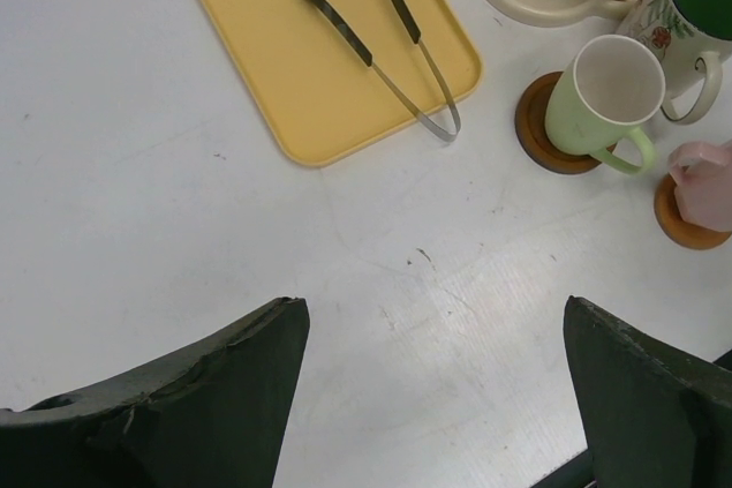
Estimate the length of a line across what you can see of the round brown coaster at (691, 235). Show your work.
True size: about 8.0 cm
Edge pixels: (656, 194), (715, 247)
Apparent size = sqrt((715 - 656)^2 + (247 - 194)^2) = 79 px
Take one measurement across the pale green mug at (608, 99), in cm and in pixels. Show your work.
True size: about 8.3 cm
Edge pixels: (558, 82), (652, 114)
Apparent size = sqrt((652 - 558)^2 + (114 - 82)^2) = 99 px
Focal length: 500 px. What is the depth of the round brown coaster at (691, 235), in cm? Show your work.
Depth = focal length * true size / apparent size = 500 * 8.0 / 79 = 50.6 cm
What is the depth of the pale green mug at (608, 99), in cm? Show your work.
Depth = focal length * true size / apparent size = 500 * 8.3 / 99 = 41.9 cm
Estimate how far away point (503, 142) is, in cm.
51.0
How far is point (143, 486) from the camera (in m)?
0.069
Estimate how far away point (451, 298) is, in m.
0.476
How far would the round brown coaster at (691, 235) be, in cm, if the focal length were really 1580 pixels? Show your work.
Depth = focal length * true size / apparent size = 1580 * 8.0 / 79 = 160.0 cm
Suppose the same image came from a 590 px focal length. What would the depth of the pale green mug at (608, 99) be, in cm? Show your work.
Depth = focal length * true size / apparent size = 590 * 8.3 / 99 = 49.5 cm
